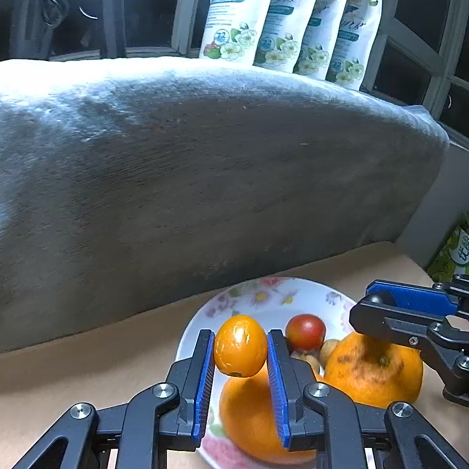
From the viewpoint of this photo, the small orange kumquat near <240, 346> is 10.9 centimeters away.
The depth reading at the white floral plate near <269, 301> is 23.1 centimeters.
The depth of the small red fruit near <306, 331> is 20.6 centimeters.
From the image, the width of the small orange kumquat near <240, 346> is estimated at 2.2 centimeters.
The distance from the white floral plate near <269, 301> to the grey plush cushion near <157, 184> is 13.6 centimeters.
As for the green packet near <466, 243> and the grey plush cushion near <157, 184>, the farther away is the green packet.
